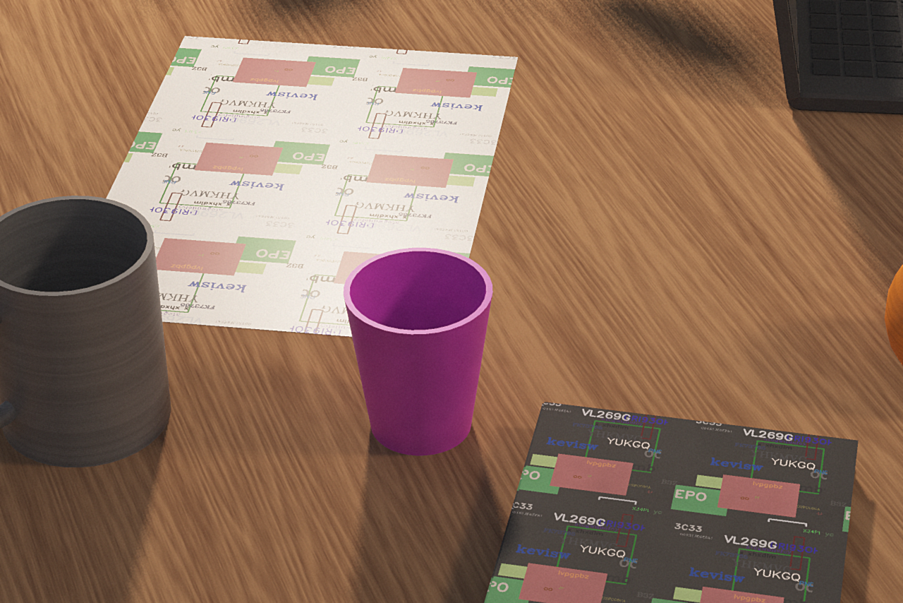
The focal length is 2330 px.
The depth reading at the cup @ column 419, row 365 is 107.9 centimetres.
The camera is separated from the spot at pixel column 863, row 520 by 107.9 centimetres.
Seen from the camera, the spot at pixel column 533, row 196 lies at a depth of 130.5 centimetres.
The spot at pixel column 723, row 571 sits 102.7 centimetres from the camera.
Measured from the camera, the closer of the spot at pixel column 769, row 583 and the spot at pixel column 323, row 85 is the spot at pixel column 769, row 583.
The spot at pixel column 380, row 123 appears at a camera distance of 137.0 centimetres.
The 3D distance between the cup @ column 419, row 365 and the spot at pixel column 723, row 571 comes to 17.0 centimetres.
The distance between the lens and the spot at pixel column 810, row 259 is 125.2 centimetres.
